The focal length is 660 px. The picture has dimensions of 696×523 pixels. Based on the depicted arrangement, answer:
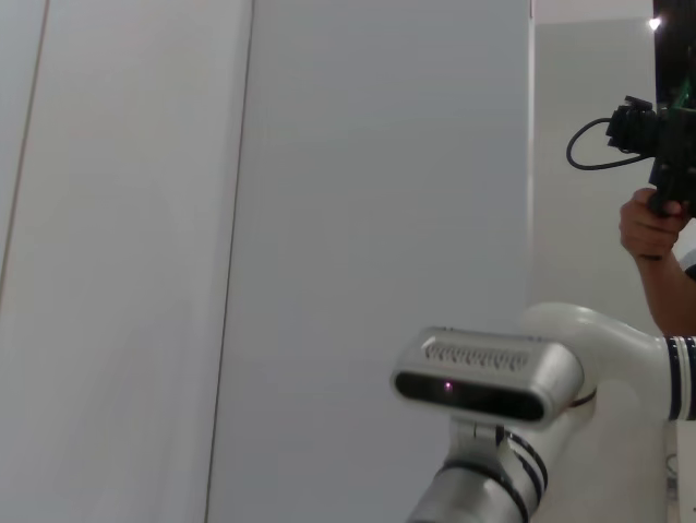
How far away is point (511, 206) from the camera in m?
0.787

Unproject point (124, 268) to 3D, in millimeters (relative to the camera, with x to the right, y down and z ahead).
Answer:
(-221, 7, 660)

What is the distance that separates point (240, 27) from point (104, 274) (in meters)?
0.472

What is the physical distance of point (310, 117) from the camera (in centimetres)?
90.6

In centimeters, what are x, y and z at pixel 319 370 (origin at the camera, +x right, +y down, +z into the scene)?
(-3.5, 13.3, 80.9)

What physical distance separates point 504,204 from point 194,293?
1.260ft

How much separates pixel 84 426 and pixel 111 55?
35.4 centimetres

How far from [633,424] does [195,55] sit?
3.957ft

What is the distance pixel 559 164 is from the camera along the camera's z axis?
1631 mm

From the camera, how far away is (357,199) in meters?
0.850

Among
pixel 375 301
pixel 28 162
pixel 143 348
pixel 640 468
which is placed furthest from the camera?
pixel 640 468

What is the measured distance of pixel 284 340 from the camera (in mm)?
833

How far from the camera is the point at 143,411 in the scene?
2.245ft

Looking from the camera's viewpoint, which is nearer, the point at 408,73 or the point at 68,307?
the point at 68,307

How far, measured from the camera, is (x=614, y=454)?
4.818ft

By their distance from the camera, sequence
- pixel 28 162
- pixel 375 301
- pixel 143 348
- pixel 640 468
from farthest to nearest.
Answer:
pixel 640 468 > pixel 375 301 > pixel 143 348 > pixel 28 162

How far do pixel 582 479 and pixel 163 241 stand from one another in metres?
1.148

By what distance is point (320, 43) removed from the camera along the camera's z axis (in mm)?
933

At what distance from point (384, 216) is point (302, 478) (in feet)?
1.086

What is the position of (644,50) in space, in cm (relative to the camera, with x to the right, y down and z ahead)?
(71.8, -51.2, 163.9)

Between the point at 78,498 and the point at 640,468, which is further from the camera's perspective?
the point at 640,468

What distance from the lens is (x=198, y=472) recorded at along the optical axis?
31.25 inches
